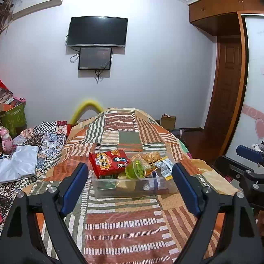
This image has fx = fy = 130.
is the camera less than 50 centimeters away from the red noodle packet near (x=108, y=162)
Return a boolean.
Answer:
True
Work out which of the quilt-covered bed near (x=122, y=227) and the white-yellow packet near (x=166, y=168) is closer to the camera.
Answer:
The quilt-covered bed.
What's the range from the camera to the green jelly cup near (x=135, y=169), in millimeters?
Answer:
308 millimeters.
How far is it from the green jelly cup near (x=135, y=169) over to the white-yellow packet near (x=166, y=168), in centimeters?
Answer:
8.5 centimeters.
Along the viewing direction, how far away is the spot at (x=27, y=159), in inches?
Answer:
21.5 inches.
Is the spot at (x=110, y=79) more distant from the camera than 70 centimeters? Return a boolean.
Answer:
True
